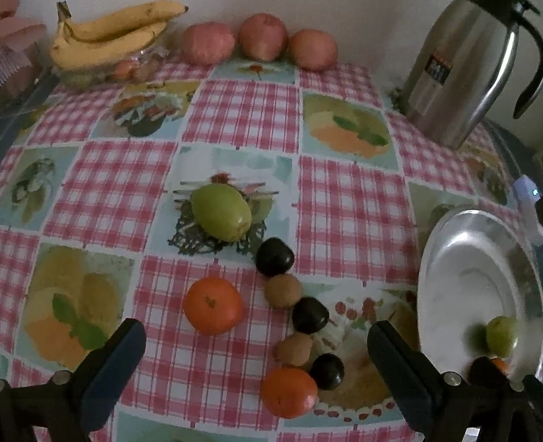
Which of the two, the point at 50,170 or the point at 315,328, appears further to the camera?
the point at 50,170

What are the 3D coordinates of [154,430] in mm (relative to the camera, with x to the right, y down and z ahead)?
(-82, 148, 133)

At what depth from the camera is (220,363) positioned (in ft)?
0.549

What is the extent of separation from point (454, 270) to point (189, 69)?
1.372ft

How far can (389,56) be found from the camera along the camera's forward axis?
14.43 inches

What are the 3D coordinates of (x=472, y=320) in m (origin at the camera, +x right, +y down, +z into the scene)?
(0.207, 0.094, 0.201)

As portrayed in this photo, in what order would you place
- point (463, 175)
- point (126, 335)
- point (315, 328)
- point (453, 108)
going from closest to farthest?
point (126, 335) → point (315, 328) → point (453, 108) → point (463, 175)

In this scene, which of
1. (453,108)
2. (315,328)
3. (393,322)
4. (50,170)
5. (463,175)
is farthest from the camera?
(463,175)

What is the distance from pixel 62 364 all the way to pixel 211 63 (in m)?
0.398

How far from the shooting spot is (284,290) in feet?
0.583

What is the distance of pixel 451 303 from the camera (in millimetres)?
207

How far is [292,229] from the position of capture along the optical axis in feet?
0.734

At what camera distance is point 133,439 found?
0.126m

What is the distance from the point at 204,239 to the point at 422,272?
0.177 m

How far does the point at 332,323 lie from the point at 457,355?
138 mm

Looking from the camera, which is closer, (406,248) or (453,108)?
(406,248)

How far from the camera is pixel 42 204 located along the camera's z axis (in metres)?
0.207

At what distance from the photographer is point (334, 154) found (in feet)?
0.885

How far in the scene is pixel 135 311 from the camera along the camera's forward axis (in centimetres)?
17.6

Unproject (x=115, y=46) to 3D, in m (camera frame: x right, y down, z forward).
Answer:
(-0.200, -0.240, 0.256)

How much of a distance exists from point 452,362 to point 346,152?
237 millimetres

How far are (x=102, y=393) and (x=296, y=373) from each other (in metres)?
0.120

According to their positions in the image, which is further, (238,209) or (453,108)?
(453,108)
